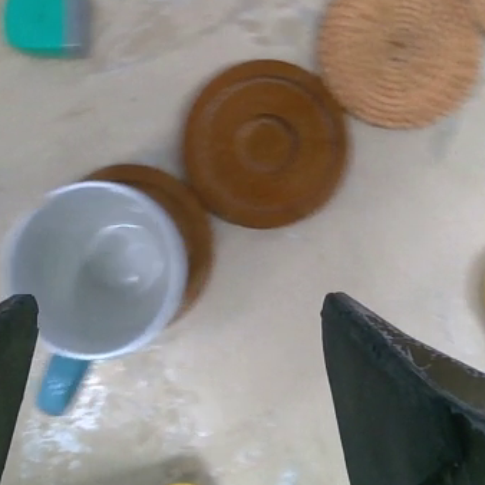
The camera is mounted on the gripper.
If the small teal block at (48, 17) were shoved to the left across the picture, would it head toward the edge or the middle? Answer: the edge
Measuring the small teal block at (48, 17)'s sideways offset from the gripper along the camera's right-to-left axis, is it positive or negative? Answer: positive
